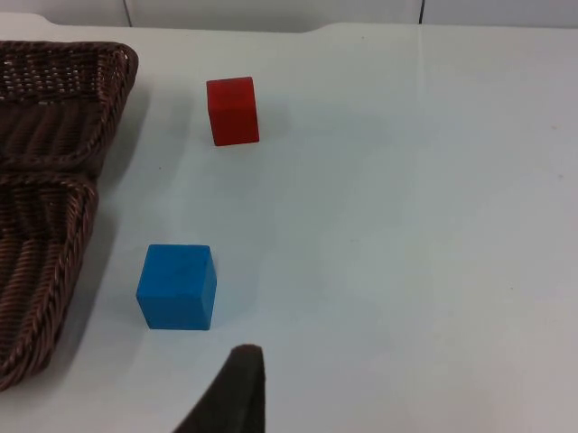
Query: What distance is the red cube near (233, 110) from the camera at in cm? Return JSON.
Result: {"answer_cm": 55.0}
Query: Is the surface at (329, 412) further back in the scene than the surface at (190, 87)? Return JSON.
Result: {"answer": false}
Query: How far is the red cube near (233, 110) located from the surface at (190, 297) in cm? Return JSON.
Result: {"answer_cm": 22.5}
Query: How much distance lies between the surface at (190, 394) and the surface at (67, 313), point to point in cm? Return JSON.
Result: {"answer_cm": 12.8}
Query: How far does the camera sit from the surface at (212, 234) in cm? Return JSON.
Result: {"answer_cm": 50.4}
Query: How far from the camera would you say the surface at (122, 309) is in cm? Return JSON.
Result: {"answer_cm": 45.5}
